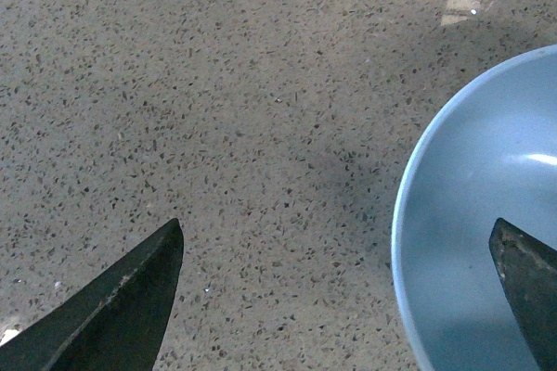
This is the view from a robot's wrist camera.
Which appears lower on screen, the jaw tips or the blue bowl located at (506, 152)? In the frame, the jaw tips appear lower than the blue bowl located at (506, 152).
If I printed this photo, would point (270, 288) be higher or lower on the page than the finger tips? Point (270, 288) is lower in the photo.
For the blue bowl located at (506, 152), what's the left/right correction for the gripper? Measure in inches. Estimate: 3.1in right.
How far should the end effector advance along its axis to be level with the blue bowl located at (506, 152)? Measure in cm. 5.8cm.
